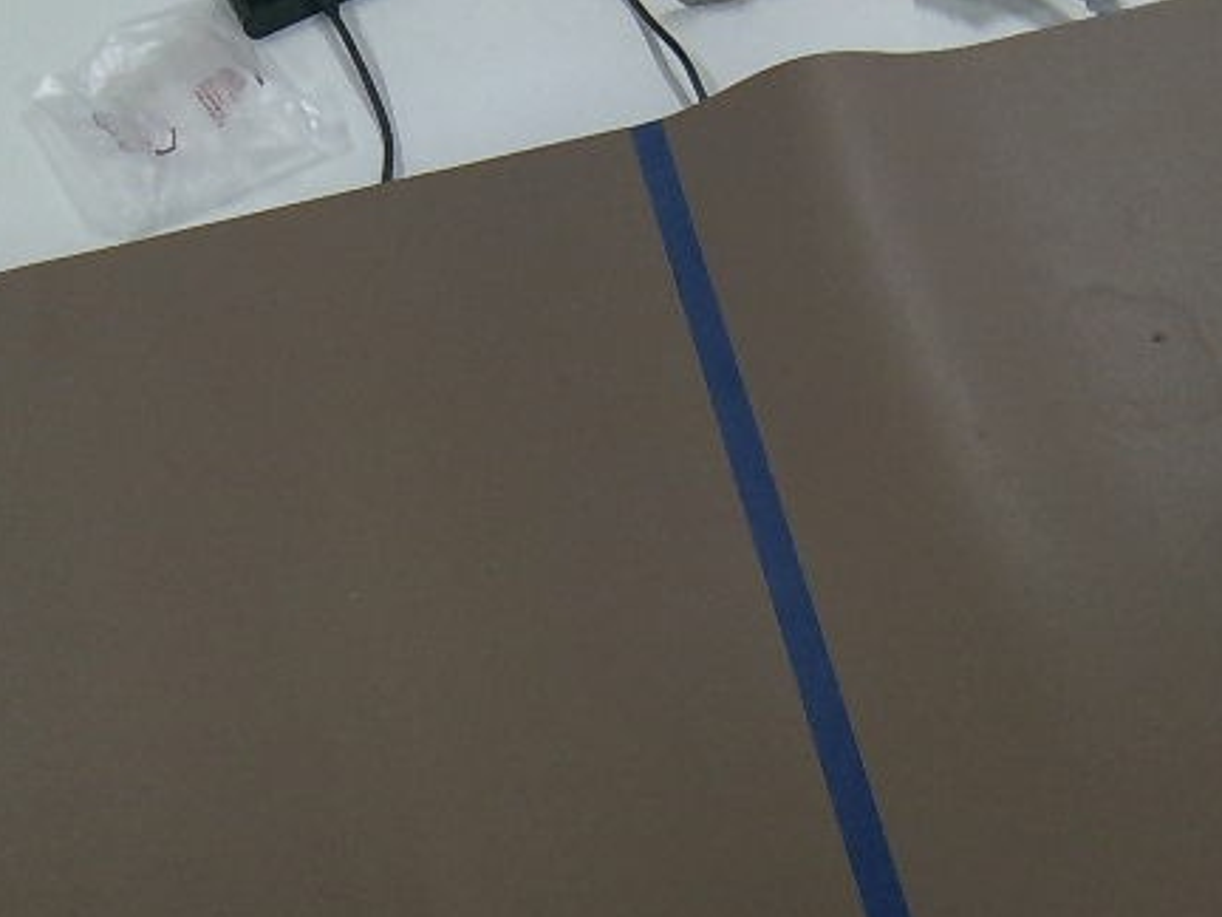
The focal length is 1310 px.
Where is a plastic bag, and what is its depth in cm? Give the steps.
Pixel: (173, 120)
Edge pixels: (55, 167), (272, 70)
Apparent size = √((272 - 55)² + (167 - 70)²) = 238 px
Real size ≈ 9.9 cm
Distance = focal length · real size / apparent size = 1310 · 9.9 / 238 = 54.5 cm
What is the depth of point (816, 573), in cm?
34.9
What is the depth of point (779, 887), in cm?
31.9
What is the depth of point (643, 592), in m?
0.35
